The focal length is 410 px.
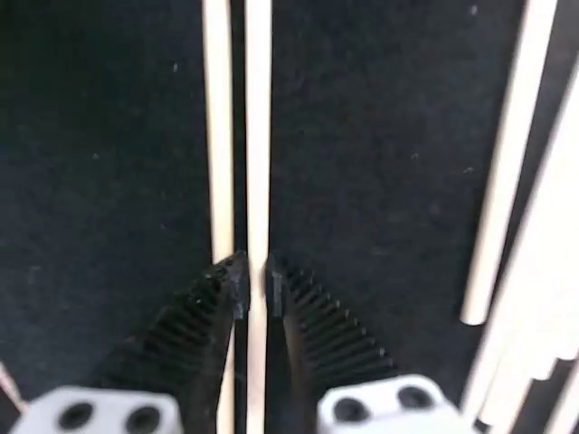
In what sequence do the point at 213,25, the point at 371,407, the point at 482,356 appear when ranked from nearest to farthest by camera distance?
the point at 371,407 → the point at 213,25 → the point at 482,356

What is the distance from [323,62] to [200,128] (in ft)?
0.123

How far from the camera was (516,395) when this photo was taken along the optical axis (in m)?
0.149

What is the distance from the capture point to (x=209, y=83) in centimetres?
10.7

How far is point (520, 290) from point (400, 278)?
3.9 cm

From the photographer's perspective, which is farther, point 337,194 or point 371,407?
point 337,194

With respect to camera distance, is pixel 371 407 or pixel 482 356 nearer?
pixel 371 407

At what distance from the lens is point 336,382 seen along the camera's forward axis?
0.083 metres

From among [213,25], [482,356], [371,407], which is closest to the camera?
[371,407]

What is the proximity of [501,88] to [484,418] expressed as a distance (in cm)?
11.8

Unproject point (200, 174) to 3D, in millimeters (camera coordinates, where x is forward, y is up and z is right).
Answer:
(117, 12, -28)

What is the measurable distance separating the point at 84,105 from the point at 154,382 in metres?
0.074

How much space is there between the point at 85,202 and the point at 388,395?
0.318 feet

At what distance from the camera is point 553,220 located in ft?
0.404

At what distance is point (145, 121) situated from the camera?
111 millimetres

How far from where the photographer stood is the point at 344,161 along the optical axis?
11.6 centimetres

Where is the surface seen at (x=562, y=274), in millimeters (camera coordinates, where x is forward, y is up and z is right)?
(130, -18, 84)

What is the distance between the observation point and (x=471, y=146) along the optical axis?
11.6cm

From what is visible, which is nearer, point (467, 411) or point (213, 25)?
point (213, 25)

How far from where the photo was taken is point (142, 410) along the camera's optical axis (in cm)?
7.3

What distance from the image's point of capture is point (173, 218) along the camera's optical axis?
0.398 ft

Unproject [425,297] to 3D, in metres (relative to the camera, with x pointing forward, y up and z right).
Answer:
(0.133, -0.026, 0.041)

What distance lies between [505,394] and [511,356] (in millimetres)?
17
